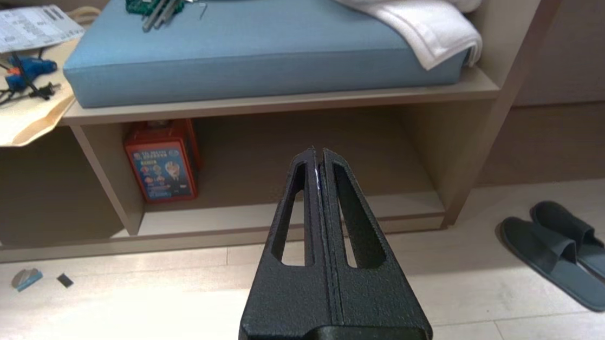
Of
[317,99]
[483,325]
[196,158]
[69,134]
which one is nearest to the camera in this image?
[317,99]

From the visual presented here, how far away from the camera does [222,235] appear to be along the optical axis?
86.5 centimetres

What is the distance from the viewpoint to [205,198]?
0.921m

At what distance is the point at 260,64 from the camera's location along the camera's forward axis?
0.608 metres

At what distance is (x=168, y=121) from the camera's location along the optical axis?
2.786 feet

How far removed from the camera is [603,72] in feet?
4.236

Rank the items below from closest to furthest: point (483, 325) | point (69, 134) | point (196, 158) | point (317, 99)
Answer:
point (317, 99) → point (483, 325) → point (196, 158) → point (69, 134)

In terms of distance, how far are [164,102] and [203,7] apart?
0.224 metres

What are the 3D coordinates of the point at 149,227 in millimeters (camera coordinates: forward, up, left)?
(855, -141, 379)

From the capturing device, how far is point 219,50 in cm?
59.8

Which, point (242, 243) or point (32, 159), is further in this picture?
point (32, 159)

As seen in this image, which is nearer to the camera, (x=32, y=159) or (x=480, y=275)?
(x=480, y=275)

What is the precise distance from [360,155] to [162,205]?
567mm

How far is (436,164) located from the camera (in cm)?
93.6

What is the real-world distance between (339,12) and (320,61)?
139mm

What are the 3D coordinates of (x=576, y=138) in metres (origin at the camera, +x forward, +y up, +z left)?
(1.219, 0.106, -0.921)

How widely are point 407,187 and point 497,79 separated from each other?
0.363 meters

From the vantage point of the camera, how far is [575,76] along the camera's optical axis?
4.219 feet

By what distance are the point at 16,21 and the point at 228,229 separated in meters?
0.691

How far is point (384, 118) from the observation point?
1.163 m

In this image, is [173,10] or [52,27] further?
[52,27]

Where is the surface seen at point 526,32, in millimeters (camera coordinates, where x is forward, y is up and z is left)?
(600, 228, -372)

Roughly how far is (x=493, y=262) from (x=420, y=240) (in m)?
0.175
